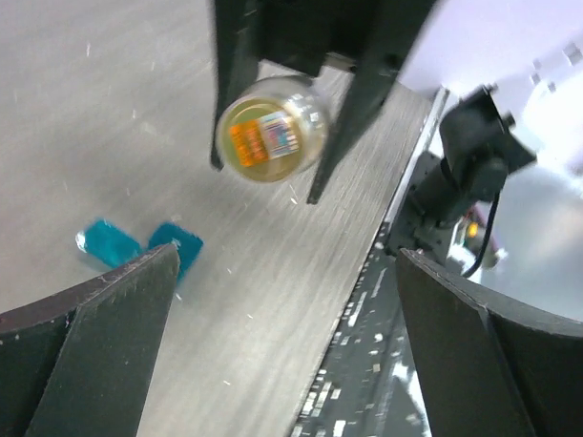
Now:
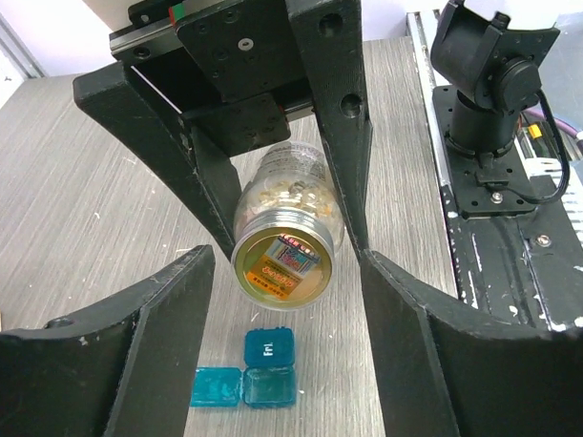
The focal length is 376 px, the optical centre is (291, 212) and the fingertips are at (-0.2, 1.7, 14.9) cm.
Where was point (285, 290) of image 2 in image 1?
[251, 159]
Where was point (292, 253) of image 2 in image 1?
[280, 132]
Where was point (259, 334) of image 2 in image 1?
[173, 230]
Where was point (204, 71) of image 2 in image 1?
out of view
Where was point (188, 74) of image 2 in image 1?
out of view
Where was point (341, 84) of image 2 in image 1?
[393, 41]
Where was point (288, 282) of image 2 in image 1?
[258, 154]
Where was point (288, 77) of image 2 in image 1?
[355, 18]
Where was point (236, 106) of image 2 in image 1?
[301, 13]
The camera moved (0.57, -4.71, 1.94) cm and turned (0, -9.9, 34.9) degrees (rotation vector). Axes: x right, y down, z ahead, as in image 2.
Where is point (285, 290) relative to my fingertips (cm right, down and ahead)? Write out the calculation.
Match in image 1: (251, 159)
Lens distortion: small
With the camera's turn undone = (251, 159) rotated by (0, 9.9, -34.9) degrees = (289, 173)
Shift in y = 173 − 290 = -117 px
Pixels from centre = 173 − 212 = -39 px
Depth = (focal length × move down − pixels from centre × move ahead) ÷ shift = (376 × (-4.71) − (-39) × 1.94) ÷ (-117) = (-1770.96 − (-75.66)) ÷ (-117) = -1695.3 ÷ (-117) = 14.5 cm
Right of the camera = (x − centre x) × depth ÷ focal length = (285 − 291) × 14.5 ÷ 376 = -0.2 cm
Down from the camera = (y − centre y) × depth ÷ focal length = (290 − 212) × 14.5 ÷ 376 = 3.0 cm
Offset = (right, down, depth) − fingertips = (-0.2, 3.0, 14.5) − (-0.2, 1.7, 14.9) = (0.0, 1.3, -0.4) cm
If I closed now, would that point be between the fingertips? yes
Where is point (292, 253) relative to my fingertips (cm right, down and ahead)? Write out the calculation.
Match in image 1: (280, 132)
Lens distortion: small
With the camera's turn undone = (280, 132) rotated by (0, 9.9, -34.9) degrees = (297, 134)
Shift in y = 134 − 253 = -119 px
Pixels from centre = 134 − 212 = -78 px
Depth = (focal length × move down − pixels from centre × move ahead) ÷ shift = (376 × (-4.71) − (-78) × 1.94) ÷ (-119) = (-1770.96 − (-151.32)) ÷ (-119) = -1619.64 ÷ (-119) = 13.6 cm
Right of the camera = (x − centre x) × depth ÷ focal length = (292 − 291) × 13.6 ÷ 376 = 0.0 cm
Down from the camera = (y − centre y) × depth ÷ focal length = (253 − 212) × 13.6 ÷ 376 = 1.5 cm
Offset = (right, down, depth) − fingertips = (0.0, 1.5, 13.6) − (-0.2, 1.7, 14.9) = (0.2, -0.2, -1.3) cm
If I closed now, would that point be between the fingertips? maybe
